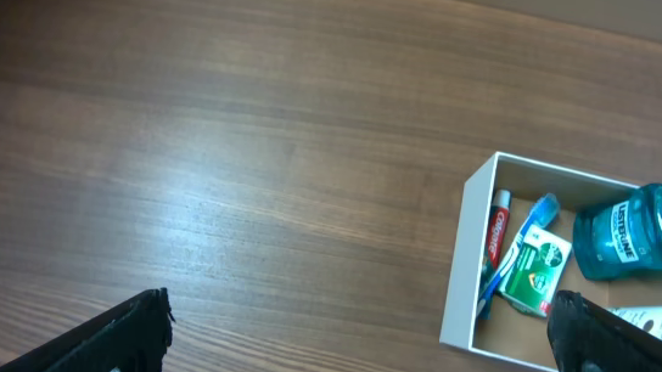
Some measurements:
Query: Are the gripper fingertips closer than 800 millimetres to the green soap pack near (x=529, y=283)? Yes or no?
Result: yes
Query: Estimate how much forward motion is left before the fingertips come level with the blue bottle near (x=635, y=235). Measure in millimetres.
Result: 230 millimetres
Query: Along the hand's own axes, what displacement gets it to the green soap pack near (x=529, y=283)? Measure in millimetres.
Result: 176 millimetres to the right / 220 millimetres down / 251 millimetres forward
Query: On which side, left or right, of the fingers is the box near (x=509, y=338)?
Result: right
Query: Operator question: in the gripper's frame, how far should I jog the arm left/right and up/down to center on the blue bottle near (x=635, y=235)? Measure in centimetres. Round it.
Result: 25 centimetres to the right / 14 centimetres down
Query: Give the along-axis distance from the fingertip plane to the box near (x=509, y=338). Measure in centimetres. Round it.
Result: 23 centimetres
